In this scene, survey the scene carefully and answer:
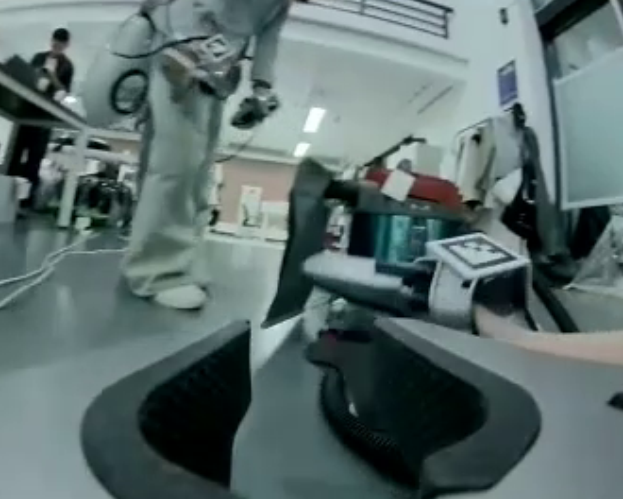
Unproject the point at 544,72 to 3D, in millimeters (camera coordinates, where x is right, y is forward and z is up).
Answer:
(2379, 2015, 1630)

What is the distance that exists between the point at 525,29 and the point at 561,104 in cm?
90.6

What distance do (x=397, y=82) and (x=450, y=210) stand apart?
3.59 m

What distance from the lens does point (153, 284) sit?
2.438 ft

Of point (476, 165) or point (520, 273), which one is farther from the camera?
point (476, 165)

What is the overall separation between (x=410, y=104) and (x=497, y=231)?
2.84 metres

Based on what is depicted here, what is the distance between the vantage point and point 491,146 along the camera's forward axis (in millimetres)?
2086

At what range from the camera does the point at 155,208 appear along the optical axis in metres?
0.71

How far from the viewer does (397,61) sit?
9.288ft

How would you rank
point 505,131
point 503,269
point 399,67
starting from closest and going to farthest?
point 503,269, point 505,131, point 399,67

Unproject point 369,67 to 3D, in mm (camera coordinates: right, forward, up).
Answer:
(749, 3084, 2277)

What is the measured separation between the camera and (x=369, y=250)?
2.182 ft

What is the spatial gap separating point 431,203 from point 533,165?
2.09 m

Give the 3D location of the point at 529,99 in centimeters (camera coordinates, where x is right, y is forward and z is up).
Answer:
(208.1, 204.1, 130.2)

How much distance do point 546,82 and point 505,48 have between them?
61.6 cm

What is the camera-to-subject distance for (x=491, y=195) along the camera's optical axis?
217.5 cm

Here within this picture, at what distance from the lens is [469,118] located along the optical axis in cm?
296.1

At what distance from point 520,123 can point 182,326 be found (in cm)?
277.6

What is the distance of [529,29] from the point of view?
6.443 ft

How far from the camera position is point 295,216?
0.58 m

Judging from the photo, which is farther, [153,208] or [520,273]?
[153,208]

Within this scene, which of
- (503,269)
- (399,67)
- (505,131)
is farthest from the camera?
(399,67)

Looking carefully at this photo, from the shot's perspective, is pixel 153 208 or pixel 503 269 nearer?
pixel 503 269
